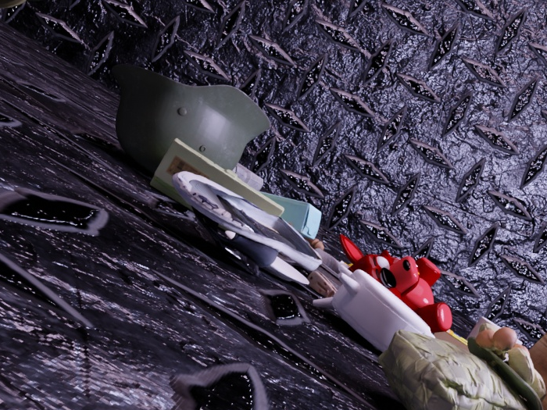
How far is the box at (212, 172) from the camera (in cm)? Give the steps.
Opposite edges: (169, 147), (280, 215)
True size ≈ 19.6 cm
Size in pixels = sqrt((280 - 169)^2 + (215 - 147)^2) = 130 px
Focal length ≈ 720 px
Distance from the camera = focal length * true size / size in pixels = 720 * 19.6 / 130 = 108.6 cm
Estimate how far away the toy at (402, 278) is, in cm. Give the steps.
Opposite edges: (339, 236), (452, 322)
True size ≈ 23.7 cm
Size in pixels = sqrt((452 - 339)^2 + (322 - 236)^2) = 142 px
Distance from the camera = focal length * true size / size in pixels = 720 * 23.7 / 142 = 120.2 cm
